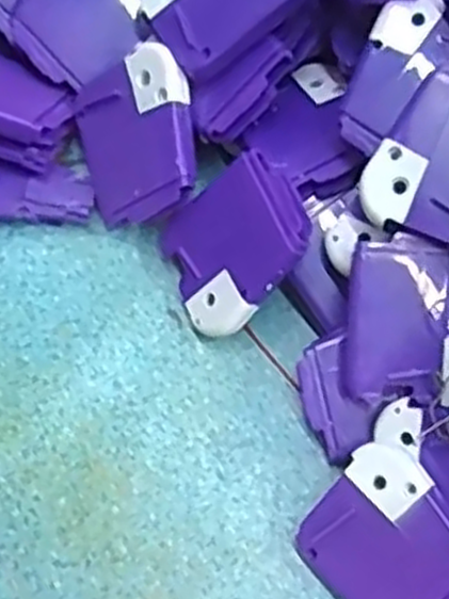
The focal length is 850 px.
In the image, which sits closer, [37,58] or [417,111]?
[417,111]

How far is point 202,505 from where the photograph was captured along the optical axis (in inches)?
12.37

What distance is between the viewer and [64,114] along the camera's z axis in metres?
0.360

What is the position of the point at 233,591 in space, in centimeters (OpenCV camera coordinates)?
(0.3, 10.6, 30.0)

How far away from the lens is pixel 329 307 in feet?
1.103

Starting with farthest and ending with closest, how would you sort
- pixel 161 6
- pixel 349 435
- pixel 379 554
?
pixel 161 6, pixel 349 435, pixel 379 554

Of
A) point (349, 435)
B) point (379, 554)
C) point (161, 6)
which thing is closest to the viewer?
point (379, 554)

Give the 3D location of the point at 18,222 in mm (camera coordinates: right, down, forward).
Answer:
(-84, -31, 361)

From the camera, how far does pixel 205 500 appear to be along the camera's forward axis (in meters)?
0.315

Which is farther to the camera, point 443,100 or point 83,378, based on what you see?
point 83,378

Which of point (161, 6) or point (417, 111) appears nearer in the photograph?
point (417, 111)

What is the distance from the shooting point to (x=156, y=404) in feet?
1.087

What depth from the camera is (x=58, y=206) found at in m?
0.357

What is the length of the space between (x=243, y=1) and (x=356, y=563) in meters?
0.210

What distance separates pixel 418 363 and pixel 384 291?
0.029 m

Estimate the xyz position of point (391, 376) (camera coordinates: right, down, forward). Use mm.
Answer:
(60, 28, 297)

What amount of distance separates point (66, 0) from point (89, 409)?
0.168 meters

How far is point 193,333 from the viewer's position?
342mm

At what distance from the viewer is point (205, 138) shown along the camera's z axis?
34.1 centimetres

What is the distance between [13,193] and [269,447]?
147mm

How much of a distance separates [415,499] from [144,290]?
0.140m

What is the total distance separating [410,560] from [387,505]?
20 mm

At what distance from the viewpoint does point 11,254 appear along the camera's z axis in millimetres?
360
